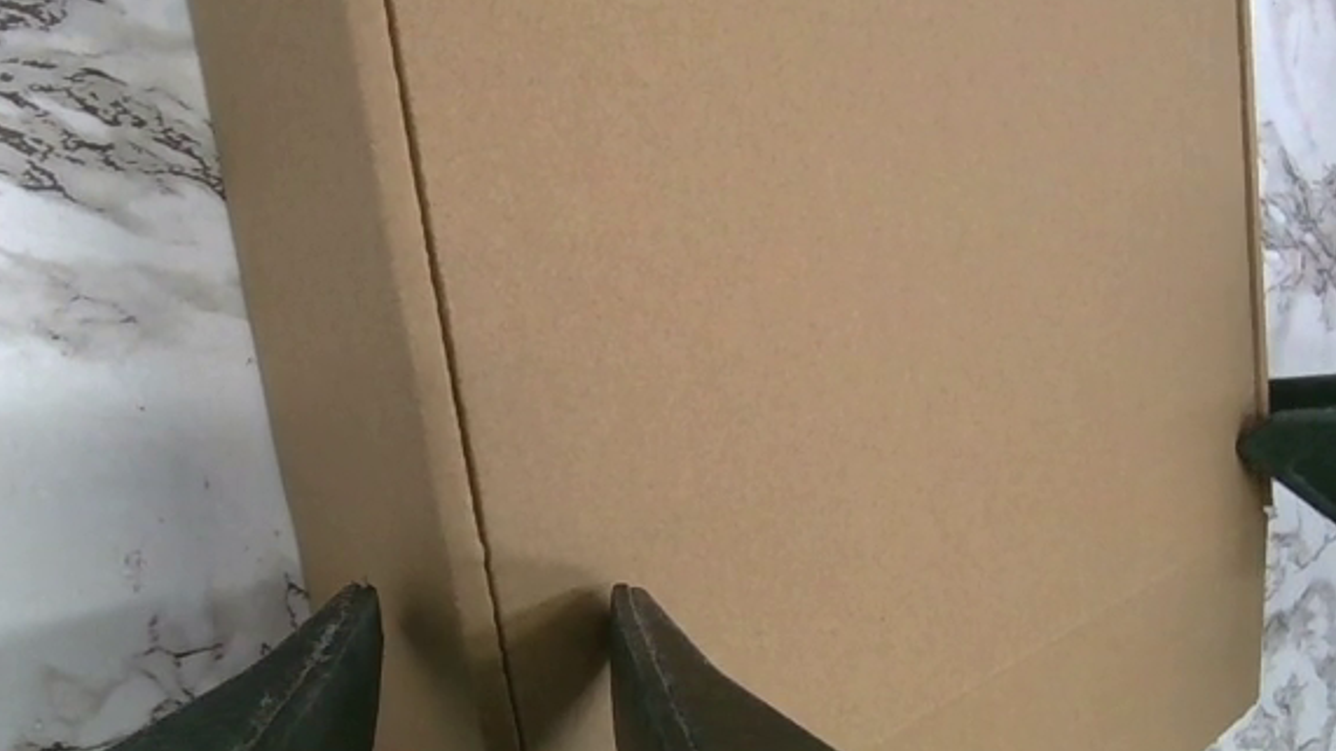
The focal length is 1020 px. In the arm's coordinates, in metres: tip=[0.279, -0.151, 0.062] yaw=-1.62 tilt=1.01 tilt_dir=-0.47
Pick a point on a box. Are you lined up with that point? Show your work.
Box: pixel (740, 209)
Going straight down, the gripper lands at: (491, 607)
Error right in the image ≈ 0.039 m
Error up in the image ≈ 0.062 m
Image right, in the arm's axes = (cos(yaw), sin(yaw)) = (cos(-1.62), sin(-1.62)) = (-0.049, -0.999)
Image up, in the arm's axes = (-sin(yaw), cos(yaw)) = (0.999, -0.049)
Move = error right × image right + error up × image up = 0.039 × (-0.049, -0.999) + 0.062 × (0.999, -0.049) = (0.060, -0.042) m
New position = tip + move = (0.279, -0.151) + (0.060, -0.042) = (0.339, -0.193) m
Distance to move = √(0.060² + (-0.042)²) = 0.073 m
Lined up (within 0.02 m)? 0.073 ≥ 0.02, so no
